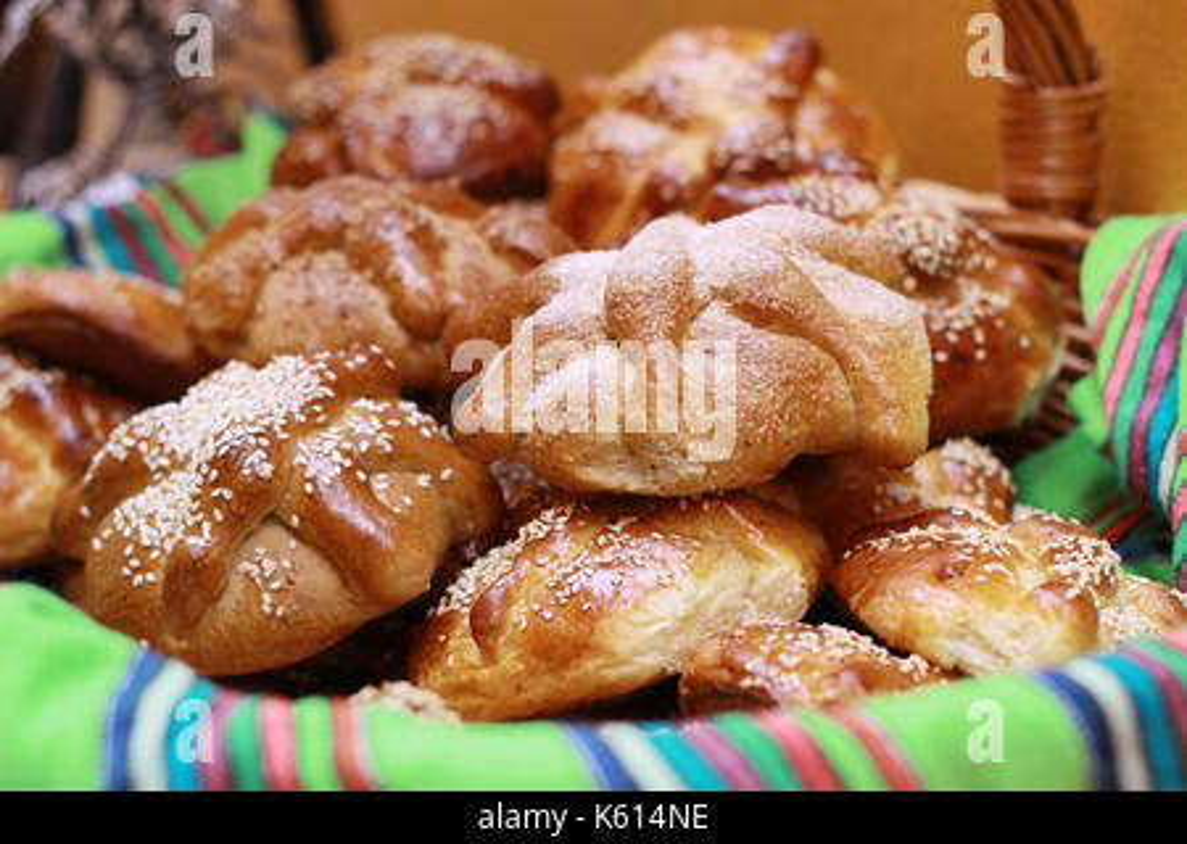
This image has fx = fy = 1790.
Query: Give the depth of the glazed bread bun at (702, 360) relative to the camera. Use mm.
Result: 438
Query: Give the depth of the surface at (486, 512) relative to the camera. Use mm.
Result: 482
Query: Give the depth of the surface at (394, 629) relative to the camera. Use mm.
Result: 488
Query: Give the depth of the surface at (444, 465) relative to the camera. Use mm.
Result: 478
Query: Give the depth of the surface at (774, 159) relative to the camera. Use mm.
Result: 575
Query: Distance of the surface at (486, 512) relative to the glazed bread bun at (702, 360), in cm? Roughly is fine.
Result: 8
